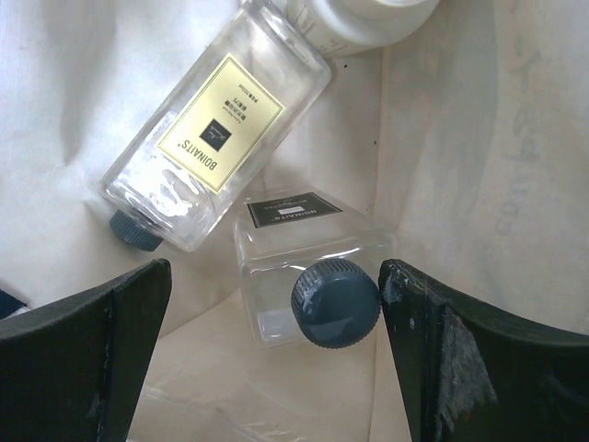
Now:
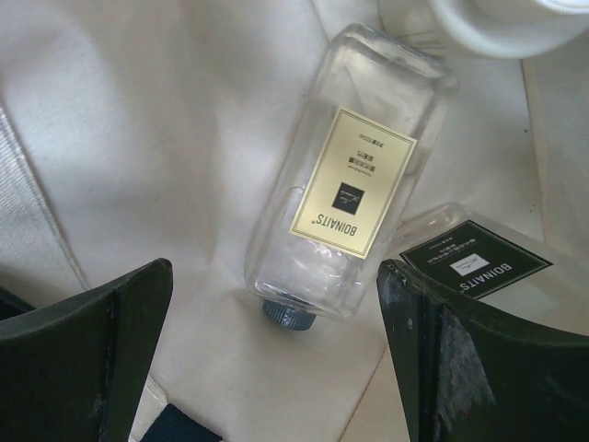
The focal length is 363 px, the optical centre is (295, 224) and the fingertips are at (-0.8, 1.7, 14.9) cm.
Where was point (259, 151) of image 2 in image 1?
[150, 79]
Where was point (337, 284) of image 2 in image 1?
[187, 211]
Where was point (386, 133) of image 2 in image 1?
[263, 92]
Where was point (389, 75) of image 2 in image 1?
[278, 49]
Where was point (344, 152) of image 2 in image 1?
[222, 94]
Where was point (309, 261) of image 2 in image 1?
[165, 180]
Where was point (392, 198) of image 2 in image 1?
[254, 148]
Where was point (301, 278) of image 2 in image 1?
[154, 195]
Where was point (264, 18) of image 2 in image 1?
out of view
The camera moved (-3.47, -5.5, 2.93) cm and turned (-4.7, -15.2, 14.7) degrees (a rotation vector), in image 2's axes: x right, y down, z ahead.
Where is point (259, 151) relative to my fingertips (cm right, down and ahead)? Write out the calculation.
Same point in image 1: (150, 79)
Lens distortion: small
With the camera's turn undone = (150, 79) rotated by (4.7, 15.2, -14.7) degrees = (216, 85)
Shift in y = 85 - 151 = -66 px
Pixels from centre = 85 - 224 = -139 px
Depth = (focal length * move down - pixels from centre * move ahead) / shift = (363 * (-5.5) - (-139) * 2.93) / (-66) = (-1996.5 - (-407.27)) / (-66) = -1589.23 / (-66) = 24.1 cm
Right of the camera = (x - centre x) * depth / focal length = (259 - 295) * 24.1 / 363 = -2.4 cm
Down from the camera = (y - centre y) * depth / focal length = (151 - 224) * 24.1 / 363 = -4.8 cm
From the fingertips = (right, down, depth) - fingertips = (-2.4, -4.8, 24.1) - (-0.8, 1.7, 14.9) = (-1.6, -6.5, 9.2) cm
Is that point where the fingertips would close? no
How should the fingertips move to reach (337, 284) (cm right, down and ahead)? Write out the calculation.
Same point in image 1: (187, 211)
Lens distortion: small
With the camera's turn undone = (187, 211) rotated by (4.7, 15.2, -14.7) degrees = (282, 197)
Shift in y = 197 - 284 = -87 px
Pixels from centre = 197 - 224 = -27 px
Depth = (focal length * move down - pixels from centre * move ahead) / shift = (363 * (-5.5) - (-27) * 2.93) / (-87) = (-1996.5 - (-79.11)) / (-87) = -1917.39 / (-87) = 22.0 cm
Right of the camera = (x - centre x) * depth / focal length = (337 - 295) * 22.0 / 363 = 2.5 cm
Down from the camera = (y - centre y) * depth / focal length = (284 - 224) * 22.0 / 363 = 3.6 cm
From the fingertips = (right, down, depth) - fingertips = (2.5, 3.6, 22.0) - (-0.8, 1.7, 14.9) = (3.3, 1.9, 7.1) cm
Is that point where the fingertips would close? no
